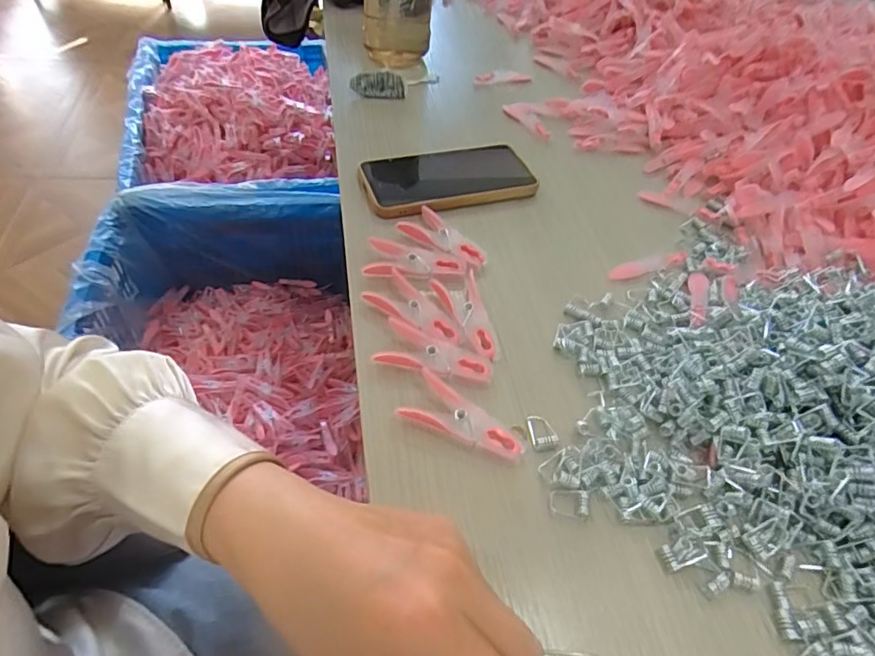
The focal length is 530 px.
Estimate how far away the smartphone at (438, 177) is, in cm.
49.4
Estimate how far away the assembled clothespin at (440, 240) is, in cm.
43.2
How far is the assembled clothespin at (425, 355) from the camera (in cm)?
35.5
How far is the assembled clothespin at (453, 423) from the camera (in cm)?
32.6
